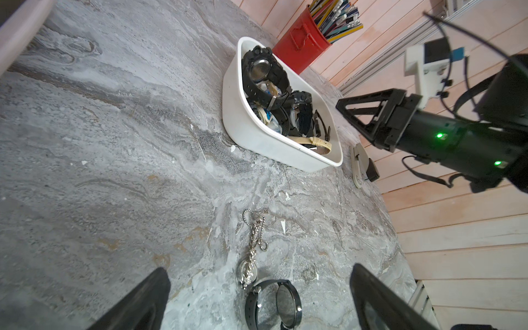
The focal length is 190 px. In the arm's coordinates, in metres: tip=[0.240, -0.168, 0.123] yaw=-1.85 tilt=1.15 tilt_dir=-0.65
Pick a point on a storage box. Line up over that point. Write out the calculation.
Storage box: pixel (248, 131)
Where the gripper would land: (182, 281)
Error right in the image ≈ 0.032 m
Error up in the image ≈ 0.153 m
Image right, in the arm's axes = (cos(yaw), sin(yaw)) = (cos(-1.85), sin(-1.85)) = (-0.276, -0.961)
Image up, in the arm's axes = (-sin(yaw), cos(yaw)) = (0.961, -0.276)
Move = error right × image right + error up × image up = 0.032 × (-0.276, -0.961) + 0.153 × (0.961, -0.276) = (0.138, -0.073) m
Goal = tip + move = (0.240, -0.168) + (0.138, -0.073) = (0.378, -0.241) m
Distance to move = √(0.138² + (-0.073)²) = 0.156 m
Lined up before the move (within 0.02 m)? 0.156 ≥ 0.02, so no
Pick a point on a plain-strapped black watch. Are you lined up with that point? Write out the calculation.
Plain-strapped black watch: pixel (288, 299)
Where the gripper would land: (182, 281)
Error right in the image ≈ 0.115 m
Error up in the image ≈ -0.015 m
Image right, in the arm's axes = (cos(yaw), sin(yaw)) = (cos(-1.85), sin(-1.85)) = (-0.276, -0.961)
Image up, in the arm's axes = (-sin(yaw), cos(yaw)) = (0.961, -0.276)
Move = error right × image right + error up × image up = 0.115 × (-0.276, -0.961) + (-0.015) × (0.961, -0.276) = (-0.046, -0.106) m
Goal = tip + move = (0.240, -0.168) + (-0.046, -0.106) = (0.194, -0.274) m
Distance to move = √((-0.046)² + (-0.106)²) = 0.116 m
Lined up (within 0.02 m)? 0.116 ≥ 0.02, so no
